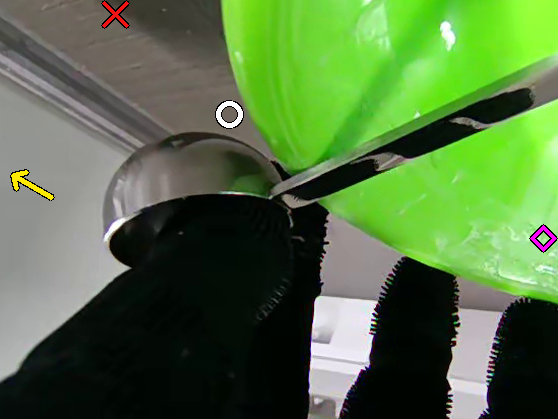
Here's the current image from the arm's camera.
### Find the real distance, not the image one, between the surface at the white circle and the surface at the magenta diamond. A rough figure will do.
Straight line: 12 centimeters.

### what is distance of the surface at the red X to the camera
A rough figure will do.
Somewhere near 17 centimeters.

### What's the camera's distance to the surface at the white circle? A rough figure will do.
The camera is 21 centimeters from the surface at the white circle.

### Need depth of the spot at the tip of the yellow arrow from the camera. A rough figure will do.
It's roughly 17 centimeters from the lens.

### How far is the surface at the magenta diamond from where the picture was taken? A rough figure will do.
13 centimeters.

